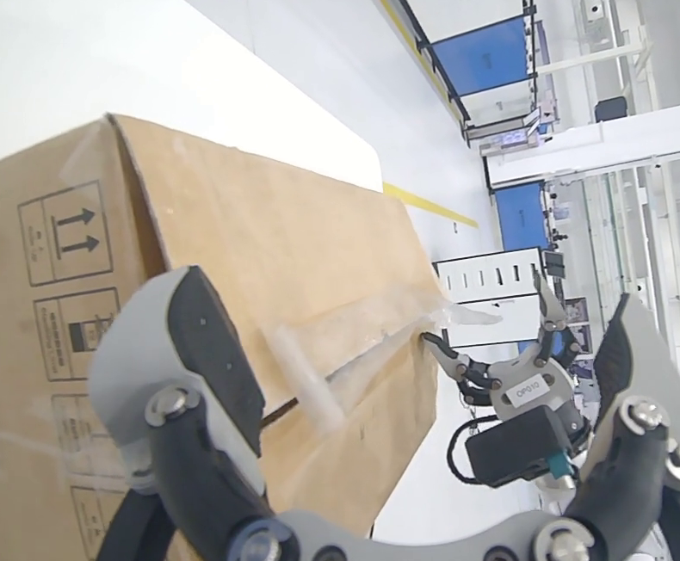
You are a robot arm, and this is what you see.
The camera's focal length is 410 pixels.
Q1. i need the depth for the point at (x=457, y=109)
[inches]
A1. 199.0 in

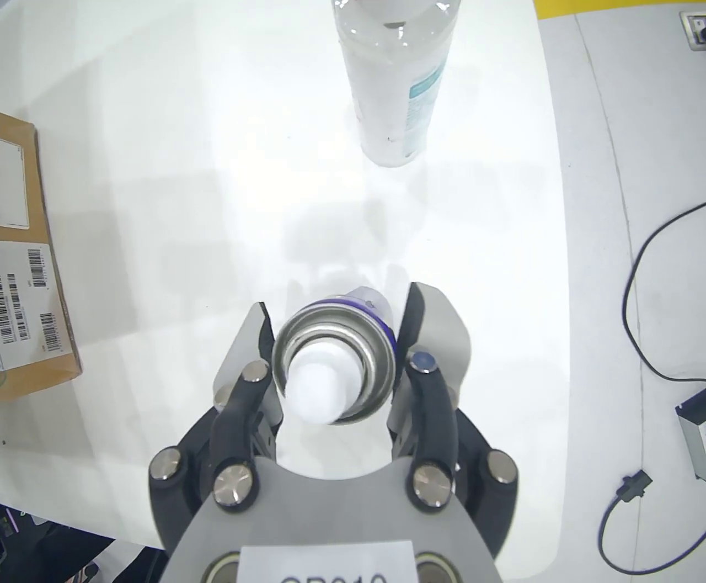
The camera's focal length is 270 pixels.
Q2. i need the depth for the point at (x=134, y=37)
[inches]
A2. 7.3 in

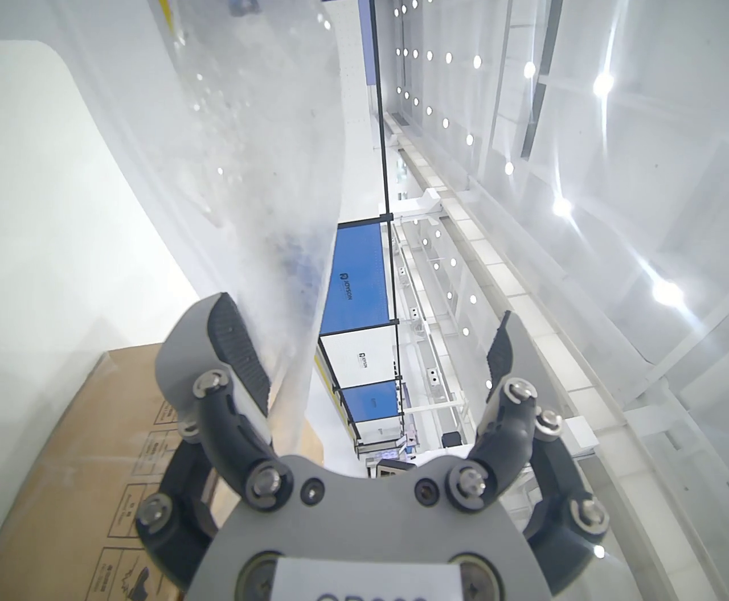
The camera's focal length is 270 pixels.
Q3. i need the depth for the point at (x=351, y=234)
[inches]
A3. 99.7 in

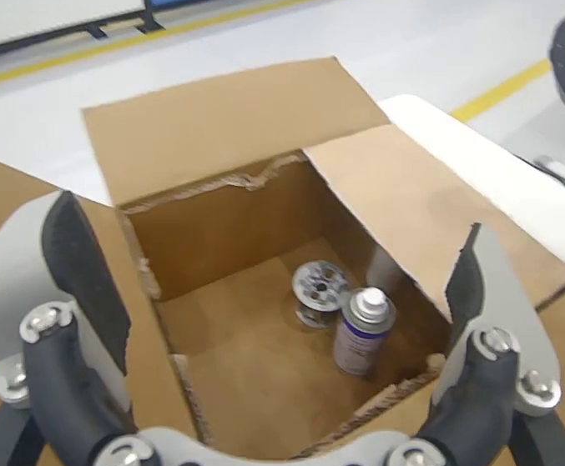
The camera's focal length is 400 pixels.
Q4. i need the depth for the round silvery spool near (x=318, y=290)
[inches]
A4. 16.1 in

